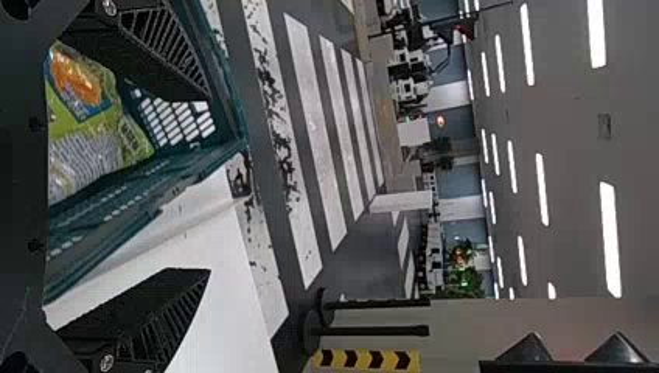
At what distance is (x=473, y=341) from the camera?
2374 millimetres

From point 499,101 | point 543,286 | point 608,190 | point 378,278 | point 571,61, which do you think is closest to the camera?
point 608,190

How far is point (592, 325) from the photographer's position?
2.274 m

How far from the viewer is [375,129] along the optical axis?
6.315m

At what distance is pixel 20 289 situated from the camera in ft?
0.388

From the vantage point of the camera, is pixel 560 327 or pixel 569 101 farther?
pixel 569 101

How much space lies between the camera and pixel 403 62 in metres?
8.495

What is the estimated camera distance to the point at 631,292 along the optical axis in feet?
10.533

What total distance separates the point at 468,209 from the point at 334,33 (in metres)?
10.511

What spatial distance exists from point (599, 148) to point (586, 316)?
6.550ft

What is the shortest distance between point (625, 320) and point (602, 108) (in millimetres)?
2109

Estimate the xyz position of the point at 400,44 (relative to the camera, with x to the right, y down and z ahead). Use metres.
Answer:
(1.756, -3.510, 8.368)

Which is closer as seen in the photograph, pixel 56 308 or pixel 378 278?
pixel 56 308

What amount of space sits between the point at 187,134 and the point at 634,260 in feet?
13.308

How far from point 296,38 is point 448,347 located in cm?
289.1

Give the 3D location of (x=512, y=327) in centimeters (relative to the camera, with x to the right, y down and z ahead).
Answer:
(132.5, 103.5, 242.9)

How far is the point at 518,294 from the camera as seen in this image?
8651 millimetres

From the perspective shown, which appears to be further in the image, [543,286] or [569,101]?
[543,286]

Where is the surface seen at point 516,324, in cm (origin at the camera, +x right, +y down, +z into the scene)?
(137.3, 102.3, 245.4)

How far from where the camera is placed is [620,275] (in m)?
3.365

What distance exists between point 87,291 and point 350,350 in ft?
7.986

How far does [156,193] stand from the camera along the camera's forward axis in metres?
0.314

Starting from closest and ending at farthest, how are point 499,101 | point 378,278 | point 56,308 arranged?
point 56,308 < point 378,278 < point 499,101
